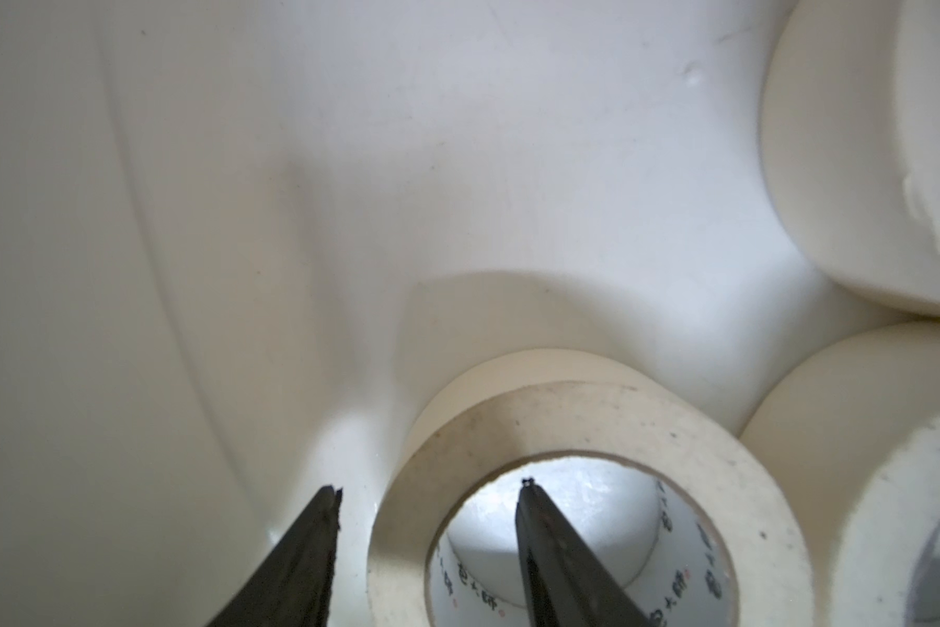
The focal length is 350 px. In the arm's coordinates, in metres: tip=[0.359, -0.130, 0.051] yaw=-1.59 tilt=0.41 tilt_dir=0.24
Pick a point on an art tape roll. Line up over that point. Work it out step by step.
Art tape roll: at (725, 569)
Spot straight below the gripper: (434, 507)
Error right in the image ~ 0.075 m
Error up in the image ~ -0.013 m
Image right, in the arm's axes = (cos(yaw), sin(yaw)) = (cos(-1.59), sin(-1.59)) = (-0.019, -1.000)
Image up, in the arm's axes = (-sin(yaw), cos(yaw)) = (1.000, -0.019)
Move = error right * image right + error up * image up = 0.075 * (-0.019, -1.000) + (-0.013) * (1.000, -0.019) = (-0.014, -0.075) m
Goal = tip + move = (0.359, -0.130) + (-0.014, -0.075) = (0.345, -0.205) m
Distance to move = sqrt((-0.014)**2 + (-0.075)**2) = 0.076 m
Lined up before the move (within 0.02 m)? 0.076 >= 0.02, so no
